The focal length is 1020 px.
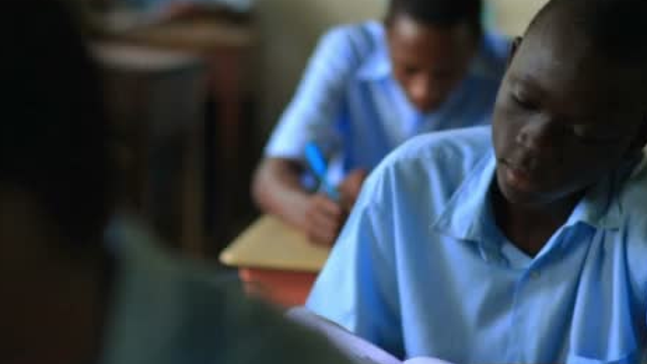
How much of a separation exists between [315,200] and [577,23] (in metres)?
0.81

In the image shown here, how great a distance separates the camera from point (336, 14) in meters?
4.81

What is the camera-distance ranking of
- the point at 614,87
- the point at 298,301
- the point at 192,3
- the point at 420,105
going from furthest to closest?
1. the point at 192,3
2. the point at 420,105
3. the point at 298,301
4. the point at 614,87

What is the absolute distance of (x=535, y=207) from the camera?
1188 mm

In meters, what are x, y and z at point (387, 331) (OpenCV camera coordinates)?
(0.08, 0.18, 1.22)

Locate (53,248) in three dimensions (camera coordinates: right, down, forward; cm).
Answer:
(-12, 3, 45)

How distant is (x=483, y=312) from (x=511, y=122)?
0.23m

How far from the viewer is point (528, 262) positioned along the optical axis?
3.84 ft

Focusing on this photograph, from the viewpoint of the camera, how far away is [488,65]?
2.23 meters

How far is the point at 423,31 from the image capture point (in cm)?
203

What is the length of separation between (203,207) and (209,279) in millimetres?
3689

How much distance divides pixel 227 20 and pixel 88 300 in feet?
13.4

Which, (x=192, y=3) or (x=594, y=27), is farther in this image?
(x=192, y=3)

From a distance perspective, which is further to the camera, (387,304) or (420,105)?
(420,105)

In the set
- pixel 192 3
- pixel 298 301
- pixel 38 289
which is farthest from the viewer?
pixel 192 3

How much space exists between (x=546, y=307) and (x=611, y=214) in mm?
128

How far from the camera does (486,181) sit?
3.92 ft

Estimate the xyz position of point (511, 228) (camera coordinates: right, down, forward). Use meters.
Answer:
(0.22, 0.06, 1.21)

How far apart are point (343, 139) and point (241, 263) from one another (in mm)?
743

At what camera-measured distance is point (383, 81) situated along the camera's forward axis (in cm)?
229

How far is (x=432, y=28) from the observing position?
80.0 inches

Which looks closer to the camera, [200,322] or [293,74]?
[200,322]

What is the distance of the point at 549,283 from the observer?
1.16m
